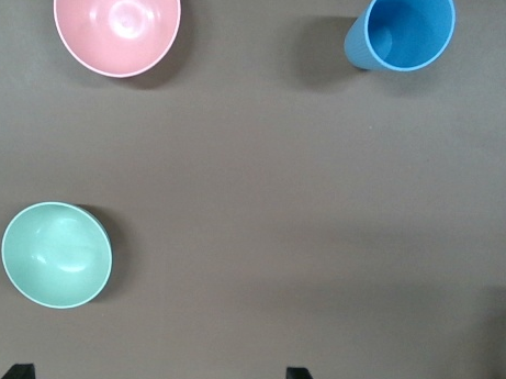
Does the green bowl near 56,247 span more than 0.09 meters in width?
Yep
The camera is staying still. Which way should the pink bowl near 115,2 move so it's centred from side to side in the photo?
Right
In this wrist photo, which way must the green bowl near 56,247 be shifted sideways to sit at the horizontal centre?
Right
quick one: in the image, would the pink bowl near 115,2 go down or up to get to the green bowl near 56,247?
Down
